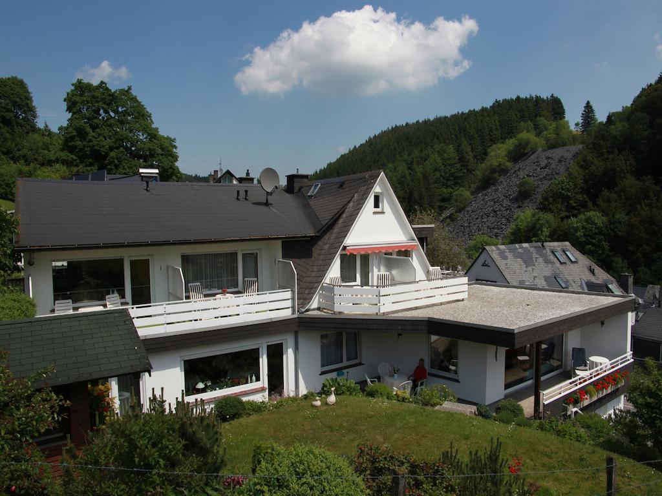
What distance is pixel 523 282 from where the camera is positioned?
41.2 metres

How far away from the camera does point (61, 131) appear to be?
152 feet

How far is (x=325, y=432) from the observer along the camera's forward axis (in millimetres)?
12016

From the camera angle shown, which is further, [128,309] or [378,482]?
[128,309]

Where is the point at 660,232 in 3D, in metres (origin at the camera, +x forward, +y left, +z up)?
(64.50, -47.07, 2.26)

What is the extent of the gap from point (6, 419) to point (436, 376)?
13.4 metres

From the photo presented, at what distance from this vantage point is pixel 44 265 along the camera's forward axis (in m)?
13.4

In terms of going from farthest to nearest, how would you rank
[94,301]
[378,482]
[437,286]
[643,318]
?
[643,318], [437,286], [94,301], [378,482]

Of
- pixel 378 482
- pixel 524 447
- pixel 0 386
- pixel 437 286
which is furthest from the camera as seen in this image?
pixel 437 286

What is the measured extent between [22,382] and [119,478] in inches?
81.6

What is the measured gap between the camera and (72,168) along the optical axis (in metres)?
46.3

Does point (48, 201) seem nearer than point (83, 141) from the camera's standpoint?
Yes

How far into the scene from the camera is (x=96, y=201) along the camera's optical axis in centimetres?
1575

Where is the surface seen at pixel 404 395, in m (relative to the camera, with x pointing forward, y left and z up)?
(15.05, -2.45, -4.93)

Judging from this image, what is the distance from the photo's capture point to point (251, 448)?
1098cm

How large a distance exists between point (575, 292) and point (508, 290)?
9.83 ft

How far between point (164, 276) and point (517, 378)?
13632 mm

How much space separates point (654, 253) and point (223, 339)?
70.5 m

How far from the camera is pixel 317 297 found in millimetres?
17016

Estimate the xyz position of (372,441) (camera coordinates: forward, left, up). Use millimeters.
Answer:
(11414, -1055, -4897)

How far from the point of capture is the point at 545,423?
1343 cm

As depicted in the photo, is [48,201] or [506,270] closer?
[48,201]

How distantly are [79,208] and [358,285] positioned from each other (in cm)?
1064
